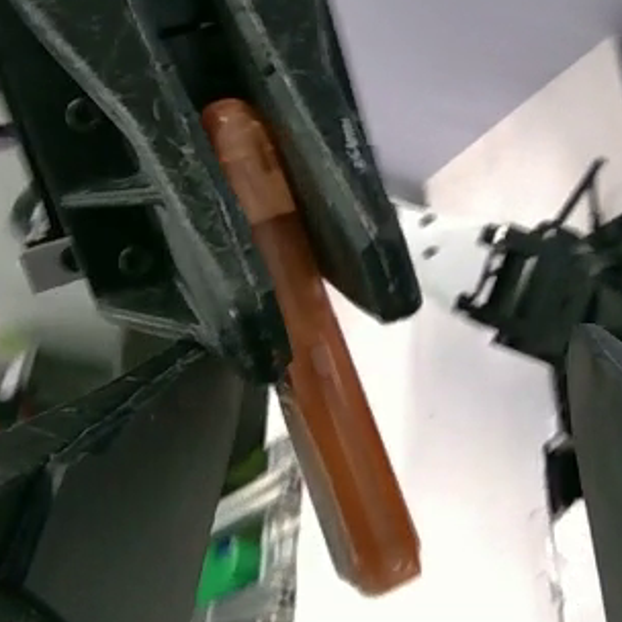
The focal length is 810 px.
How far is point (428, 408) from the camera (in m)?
0.765
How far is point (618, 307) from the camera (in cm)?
56.1
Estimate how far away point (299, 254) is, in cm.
13.8
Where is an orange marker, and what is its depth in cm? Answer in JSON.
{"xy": [344, 463], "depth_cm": 13.1}
